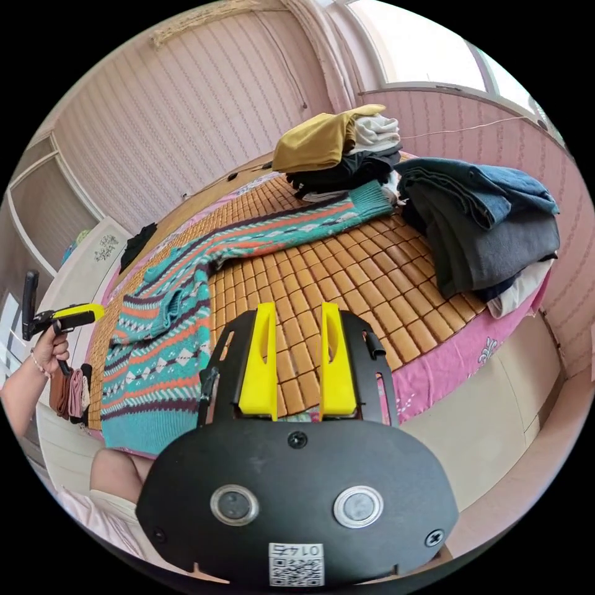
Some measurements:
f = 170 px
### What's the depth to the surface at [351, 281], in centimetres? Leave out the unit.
28.2

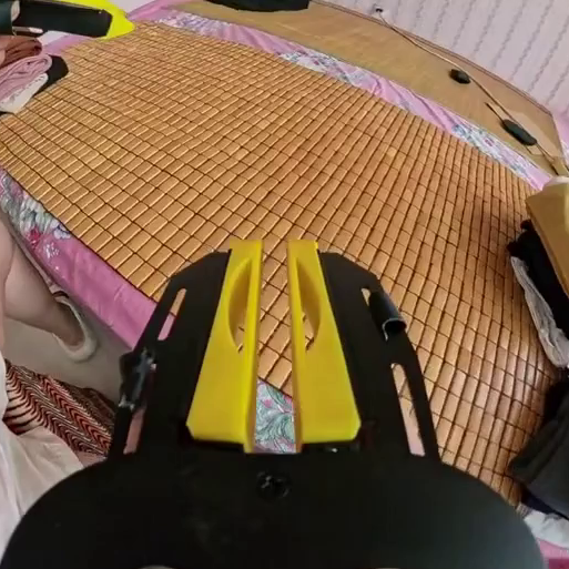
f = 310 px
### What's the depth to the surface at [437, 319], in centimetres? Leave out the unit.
49.9

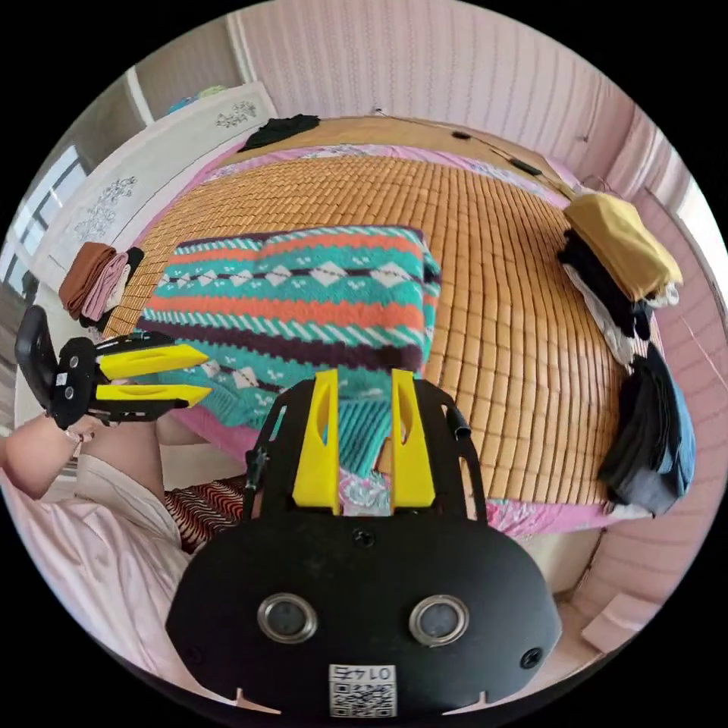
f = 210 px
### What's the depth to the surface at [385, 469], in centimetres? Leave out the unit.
24.3

